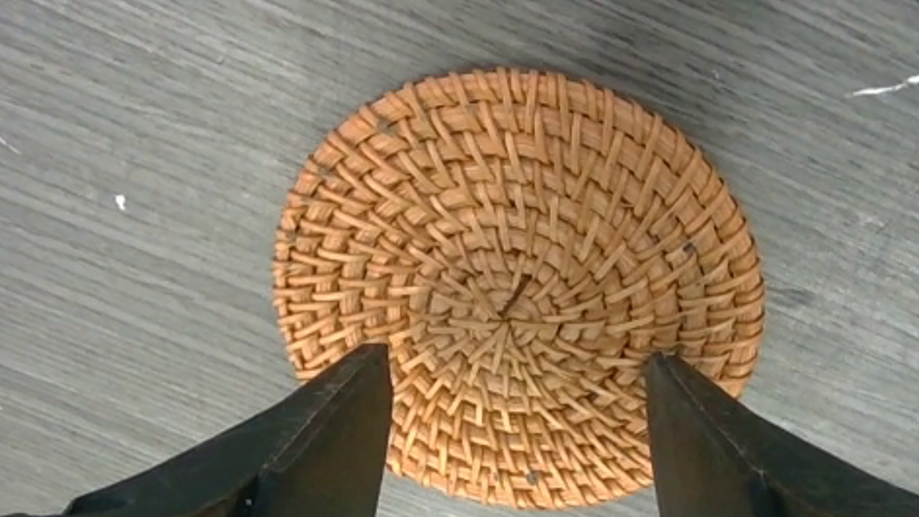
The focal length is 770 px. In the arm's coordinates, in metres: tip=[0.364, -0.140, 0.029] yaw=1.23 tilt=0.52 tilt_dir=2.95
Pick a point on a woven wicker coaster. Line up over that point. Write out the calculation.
Woven wicker coaster: at (512, 227)
Spot straight below the gripper: (519, 351)
Offset right in the image ≈ -0.002 m
Offset up in the image ≈ 0.026 m
Image right, in the arm's axes = (cos(yaw), sin(yaw)) = (cos(1.23), sin(1.23)) = (0.334, 0.942)
Image up, in the arm's axes = (-sin(yaw), cos(yaw)) = (-0.942, 0.334)
Move = offset right * image right + offset up * image up = -0.002 * (0.334, 0.942) + 0.026 * (-0.942, 0.334) = (-0.025, 0.007) m
Goal = tip + move = (0.364, -0.140) + (-0.025, 0.007) = (0.339, -0.133) m
Length of the move = sqrt((-0.025)^2 + 0.007^2) = 0.026 m
Lined up already (within 0.02 m)? 0.026 >= 0.02, so no
